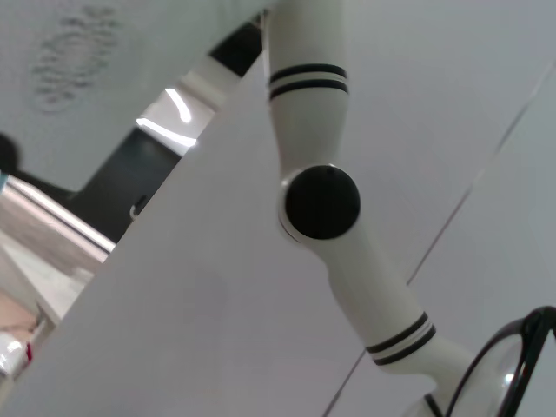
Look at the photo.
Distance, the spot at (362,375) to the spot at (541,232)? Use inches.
approx 14 inches
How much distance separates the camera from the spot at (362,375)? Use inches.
Looks like 30 inches.
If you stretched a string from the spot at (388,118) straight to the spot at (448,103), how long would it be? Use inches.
They're about 4 inches apart.
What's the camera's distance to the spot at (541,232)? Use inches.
Somewhere near 31 inches.
